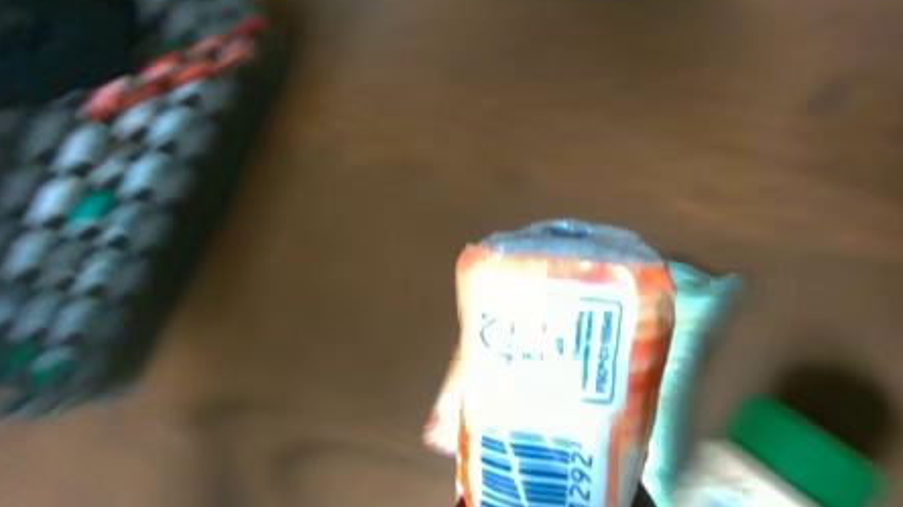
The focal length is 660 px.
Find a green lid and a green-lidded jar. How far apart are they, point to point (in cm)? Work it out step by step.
Green lid: pixel (794, 446), depth ≈ 25.6 cm
Green-lidded jar: pixel (779, 493), depth ≈ 25.4 cm
Difference across the image ≈ 1.9 cm
Depth difference = 25.6 - 25.4 = 0.2 cm
Straight-line distance = sqrt(difference across the image^2 + depth difference^2) = sqrt(1.9^2 + 0.2^2) = 1.9 cm
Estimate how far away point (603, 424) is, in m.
0.070
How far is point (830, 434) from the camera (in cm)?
31.2
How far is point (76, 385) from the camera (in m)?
0.480
